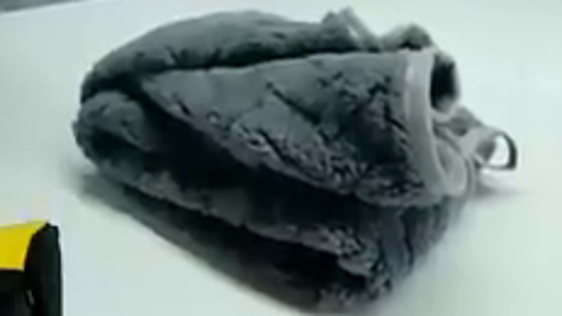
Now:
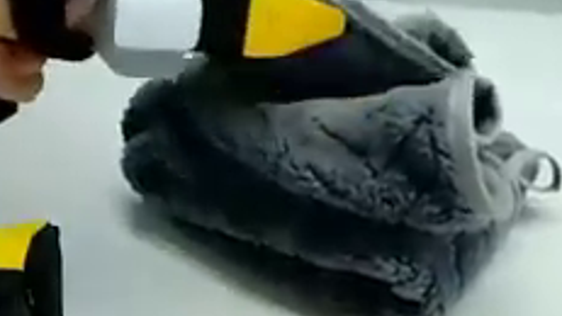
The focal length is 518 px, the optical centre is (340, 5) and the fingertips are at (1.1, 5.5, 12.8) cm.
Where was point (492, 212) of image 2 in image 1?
[445, 188]
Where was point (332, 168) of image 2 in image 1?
[284, 135]
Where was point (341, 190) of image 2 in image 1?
[293, 157]
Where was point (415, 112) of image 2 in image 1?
[370, 80]
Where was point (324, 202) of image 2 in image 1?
[275, 170]
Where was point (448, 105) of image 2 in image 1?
[406, 76]
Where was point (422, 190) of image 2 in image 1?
[374, 162]
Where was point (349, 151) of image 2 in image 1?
[302, 118]
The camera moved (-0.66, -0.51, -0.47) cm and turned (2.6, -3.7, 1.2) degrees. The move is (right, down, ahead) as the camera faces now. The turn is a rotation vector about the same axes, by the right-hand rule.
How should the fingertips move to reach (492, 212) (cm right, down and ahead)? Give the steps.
Match in image 1: (445, 188)
Lens distortion: too large to triangulate
Depth: about 15.7 cm
Right of the camera: about 5.1 cm
Down from the camera: about 6.9 cm
Offset = (right, down, depth) - fingertips = (5.1, 6.9, 15.7) - (1.1, 5.5, 12.8) = (4.0, 1.4, 2.9) cm
Between the fingers? no
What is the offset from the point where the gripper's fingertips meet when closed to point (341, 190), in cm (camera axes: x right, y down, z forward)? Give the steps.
Match in image 1: (293, 157)
Lens distortion: too large to triangulate
Depth: about 17.1 cm
Right of the camera: about 0.1 cm
Down from the camera: about 6.4 cm
Offset = (right, down, depth) - fingertips = (0.1, 6.4, 17.1) - (1.1, 5.5, 12.8) = (-1.0, 0.9, 4.3) cm
Between the fingers? no
